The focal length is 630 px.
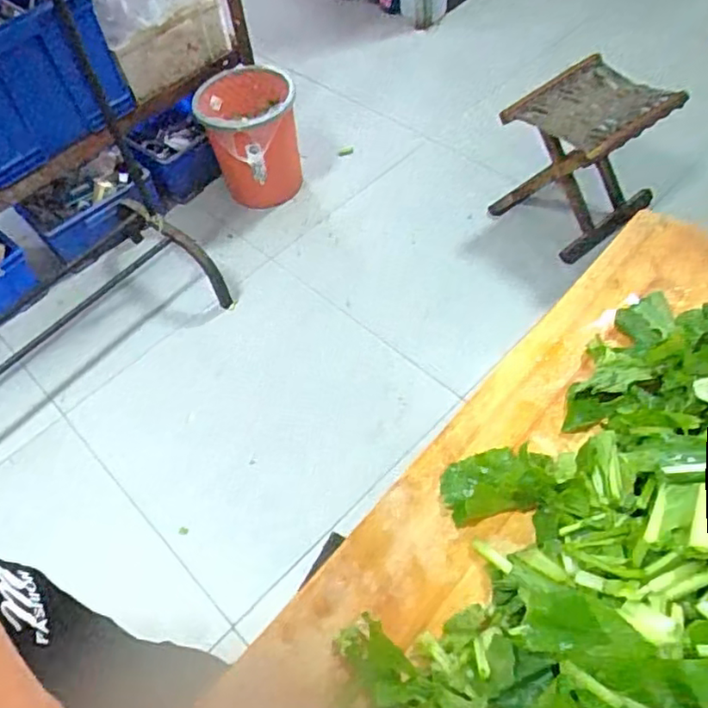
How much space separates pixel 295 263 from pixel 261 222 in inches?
6.25

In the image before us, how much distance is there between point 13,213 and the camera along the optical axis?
1495 millimetres

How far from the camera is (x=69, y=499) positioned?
1.180 meters

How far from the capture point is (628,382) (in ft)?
1.243

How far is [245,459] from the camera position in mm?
1238

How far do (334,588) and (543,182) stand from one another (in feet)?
4.576

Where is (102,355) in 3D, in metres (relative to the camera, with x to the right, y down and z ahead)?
(-0.577, 0.003, 1.421)

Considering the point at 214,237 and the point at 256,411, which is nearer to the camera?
the point at 256,411

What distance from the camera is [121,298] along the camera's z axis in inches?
57.81

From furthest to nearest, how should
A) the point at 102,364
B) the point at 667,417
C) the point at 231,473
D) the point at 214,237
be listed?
1. the point at 214,237
2. the point at 102,364
3. the point at 231,473
4. the point at 667,417

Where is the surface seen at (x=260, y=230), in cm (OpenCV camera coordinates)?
(-23.8, -31.4, 158.4)

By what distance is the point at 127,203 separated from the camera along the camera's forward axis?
1.400 meters

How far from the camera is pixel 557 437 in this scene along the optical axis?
15.24 inches

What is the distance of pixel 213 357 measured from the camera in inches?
55.21

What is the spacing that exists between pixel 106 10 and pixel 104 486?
3.338 ft

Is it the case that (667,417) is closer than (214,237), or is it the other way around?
(667,417)

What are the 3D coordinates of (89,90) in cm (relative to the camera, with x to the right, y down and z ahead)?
(-55.8, -55.4, 128.8)

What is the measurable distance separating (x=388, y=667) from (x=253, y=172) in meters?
1.380

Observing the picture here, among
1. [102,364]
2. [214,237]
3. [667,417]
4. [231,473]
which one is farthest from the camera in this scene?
[214,237]

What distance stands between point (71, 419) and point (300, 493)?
1.699ft

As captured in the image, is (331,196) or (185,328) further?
(331,196)

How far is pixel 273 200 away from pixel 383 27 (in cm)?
96.2

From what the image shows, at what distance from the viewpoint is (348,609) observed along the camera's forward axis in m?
0.345
